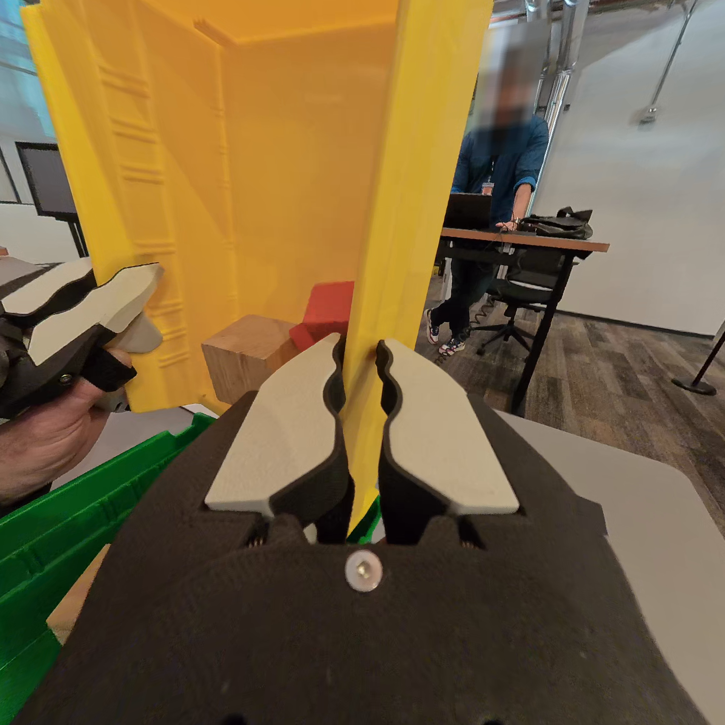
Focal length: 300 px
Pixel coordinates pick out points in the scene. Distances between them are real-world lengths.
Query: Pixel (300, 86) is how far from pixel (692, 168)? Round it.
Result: 4.6 m
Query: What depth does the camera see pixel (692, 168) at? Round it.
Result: 3.0 m
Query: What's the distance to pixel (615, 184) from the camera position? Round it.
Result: 3.3 m
